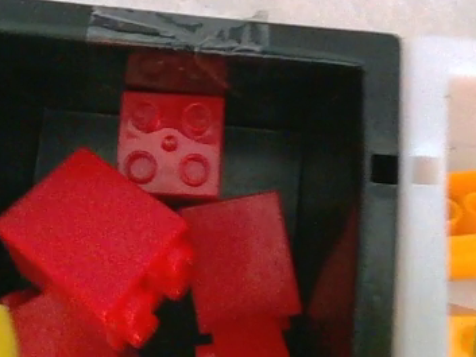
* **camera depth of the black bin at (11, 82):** 16.4 centimetres
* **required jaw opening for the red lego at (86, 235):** 4.6 centimetres
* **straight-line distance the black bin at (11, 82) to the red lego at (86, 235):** 5.8 centimetres
